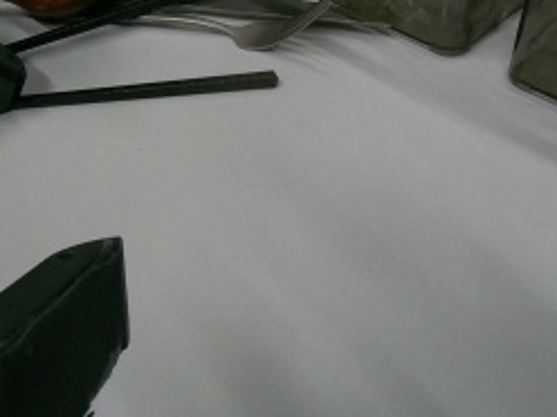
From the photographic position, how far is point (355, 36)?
0.240m

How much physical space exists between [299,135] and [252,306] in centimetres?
7.9

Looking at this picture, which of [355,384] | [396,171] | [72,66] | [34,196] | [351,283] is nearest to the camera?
[355,384]

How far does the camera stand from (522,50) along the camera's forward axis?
0.193 m

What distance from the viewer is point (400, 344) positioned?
140 millimetres

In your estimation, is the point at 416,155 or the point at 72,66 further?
the point at 72,66

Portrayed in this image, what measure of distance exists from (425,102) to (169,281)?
0.126 m

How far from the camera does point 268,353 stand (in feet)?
0.477

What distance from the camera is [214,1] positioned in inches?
10.87

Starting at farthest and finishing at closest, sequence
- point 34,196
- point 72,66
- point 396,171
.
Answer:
point 72,66
point 34,196
point 396,171

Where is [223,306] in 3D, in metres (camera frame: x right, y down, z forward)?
(-0.018, 0.032, 0.158)

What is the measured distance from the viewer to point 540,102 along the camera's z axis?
193 mm

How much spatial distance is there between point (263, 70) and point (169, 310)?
0.417ft

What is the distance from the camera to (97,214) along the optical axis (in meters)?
0.193

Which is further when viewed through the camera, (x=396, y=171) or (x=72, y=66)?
(x=72, y=66)

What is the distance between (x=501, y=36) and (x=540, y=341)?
150 mm

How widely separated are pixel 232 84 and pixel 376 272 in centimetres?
11.8

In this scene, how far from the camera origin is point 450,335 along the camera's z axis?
13.9 centimetres

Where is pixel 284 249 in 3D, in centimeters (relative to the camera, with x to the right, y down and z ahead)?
(0.2, 1.4, 16.8)

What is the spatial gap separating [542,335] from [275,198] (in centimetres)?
9.9

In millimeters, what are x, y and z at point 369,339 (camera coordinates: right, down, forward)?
(27, 39, 143)

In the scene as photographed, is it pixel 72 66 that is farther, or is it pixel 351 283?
pixel 72 66

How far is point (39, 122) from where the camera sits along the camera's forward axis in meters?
0.237
